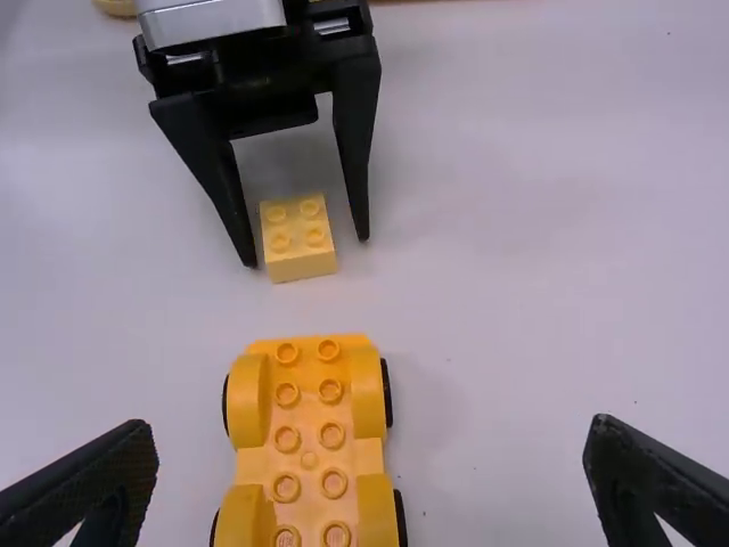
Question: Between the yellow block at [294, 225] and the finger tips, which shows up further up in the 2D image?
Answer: the yellow block at [294, 225]

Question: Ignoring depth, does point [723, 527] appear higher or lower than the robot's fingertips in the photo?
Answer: lower

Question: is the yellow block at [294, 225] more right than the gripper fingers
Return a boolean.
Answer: false

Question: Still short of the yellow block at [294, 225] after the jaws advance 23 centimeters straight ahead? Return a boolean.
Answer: false

